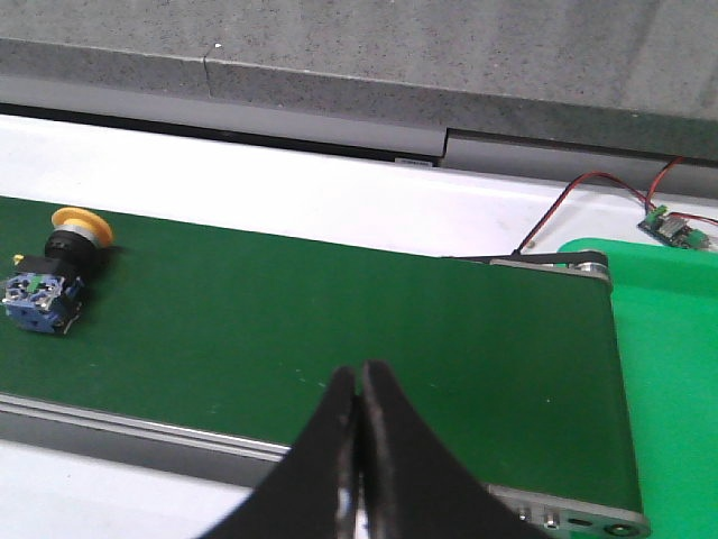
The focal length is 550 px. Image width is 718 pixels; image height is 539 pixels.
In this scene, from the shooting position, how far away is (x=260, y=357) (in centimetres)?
32.4

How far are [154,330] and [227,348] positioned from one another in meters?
0.05

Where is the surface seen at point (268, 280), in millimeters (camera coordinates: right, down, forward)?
(-57, 16, 364)

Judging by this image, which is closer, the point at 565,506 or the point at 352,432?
the point at 352,432

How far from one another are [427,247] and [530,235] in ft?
0.29

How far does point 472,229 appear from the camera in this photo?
0.49m

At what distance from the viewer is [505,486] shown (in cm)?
27.5

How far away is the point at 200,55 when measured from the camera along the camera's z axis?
50.9cm

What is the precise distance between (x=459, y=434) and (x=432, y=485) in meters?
0.24

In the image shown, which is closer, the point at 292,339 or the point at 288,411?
the point at 288,411

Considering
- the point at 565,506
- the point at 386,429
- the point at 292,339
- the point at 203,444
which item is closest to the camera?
the point at 386,429

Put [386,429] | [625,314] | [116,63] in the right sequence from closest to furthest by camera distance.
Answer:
[386,429], [625,314], [116,63]

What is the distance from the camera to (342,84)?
0.49m

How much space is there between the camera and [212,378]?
0.31m

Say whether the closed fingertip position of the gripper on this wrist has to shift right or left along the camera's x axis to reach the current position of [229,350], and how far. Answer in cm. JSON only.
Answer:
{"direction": "left", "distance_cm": 7.7}

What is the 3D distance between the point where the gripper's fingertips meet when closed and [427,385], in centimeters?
20.4

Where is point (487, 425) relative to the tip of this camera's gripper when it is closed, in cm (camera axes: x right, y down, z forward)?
(6.8, 5.8, 18.1)

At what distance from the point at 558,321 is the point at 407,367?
0.10m

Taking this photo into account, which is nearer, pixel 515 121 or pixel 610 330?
pixel 610 330

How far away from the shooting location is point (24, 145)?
56.3 centimetres

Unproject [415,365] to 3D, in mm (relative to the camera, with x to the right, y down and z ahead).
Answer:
(35, 63, 322)

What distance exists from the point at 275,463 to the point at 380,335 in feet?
0.31

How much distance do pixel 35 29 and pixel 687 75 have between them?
1.999 feet

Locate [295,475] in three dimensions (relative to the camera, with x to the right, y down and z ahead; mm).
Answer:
(-8, 29, 73)

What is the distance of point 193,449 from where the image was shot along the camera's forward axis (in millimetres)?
303

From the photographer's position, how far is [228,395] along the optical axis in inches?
12.10

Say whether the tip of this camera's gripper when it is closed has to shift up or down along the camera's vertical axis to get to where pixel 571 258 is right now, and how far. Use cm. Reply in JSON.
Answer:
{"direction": "up", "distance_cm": 3.0}
